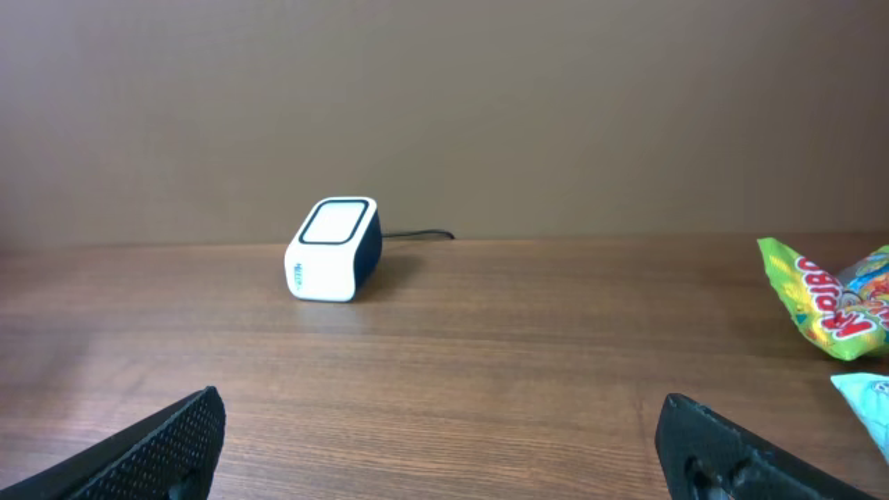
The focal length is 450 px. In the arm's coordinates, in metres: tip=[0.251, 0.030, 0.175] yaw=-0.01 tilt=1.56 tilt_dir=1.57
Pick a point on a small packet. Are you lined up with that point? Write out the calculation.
Small packet: pixel (838, 306)
Spot straight below the gripper: below the picture
Gap right in the picture ≈ 0.304 m
Gap up in the picture ≈ 0.237 m
Picture right, in the arm's axes = (cos(yaw), sin(yaw)) = (cos(-0.01), sin(-0.01)) = (1.000, -0.010)
Picture up, in the arm's axes = (-sin(yaw), cos(yaw)) = (0.010, 1.000)
Move = gap right * picture right + gap up * picture up = 0.304 * (1.000, -0.010) + 0.237 * (0.010, 1.000) = (0.306, 0.234) m
Target = tip + move = (0.251, 0.030) + (0.306, 0.234) = (0.557, 0.264) m
Distance to move = sqrt(0.306^2 + 0.234^2) = 0.385 m
Lined up (within 0.02 m)? 0.385 >= 0.02, so no
